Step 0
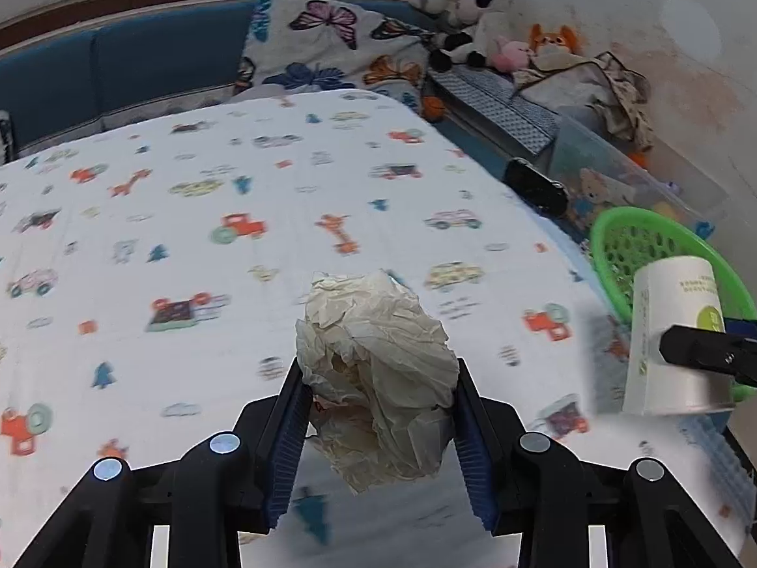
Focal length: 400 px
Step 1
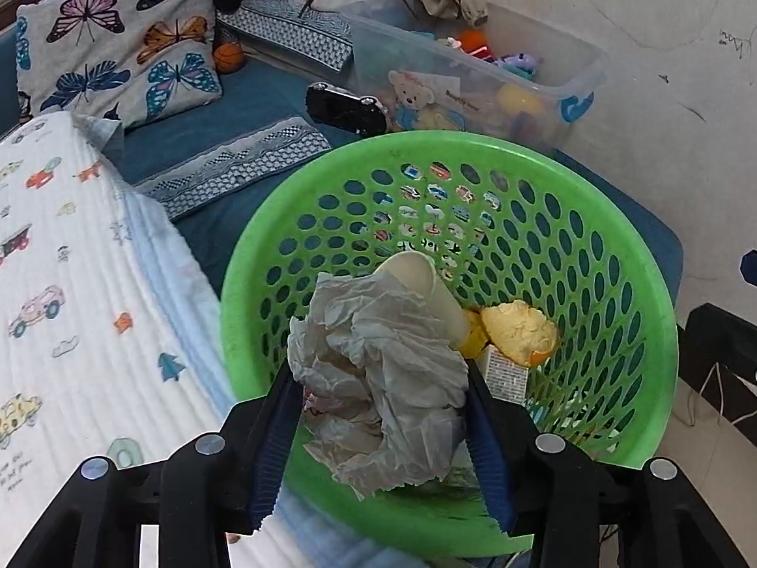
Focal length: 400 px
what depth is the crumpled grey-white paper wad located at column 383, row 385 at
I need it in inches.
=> 3.5 in.
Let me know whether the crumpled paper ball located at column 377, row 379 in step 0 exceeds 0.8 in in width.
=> Yes.
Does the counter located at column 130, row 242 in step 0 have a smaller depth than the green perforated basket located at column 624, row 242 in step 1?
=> No.
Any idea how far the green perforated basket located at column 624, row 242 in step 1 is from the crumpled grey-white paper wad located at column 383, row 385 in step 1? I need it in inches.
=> 9.0 in.
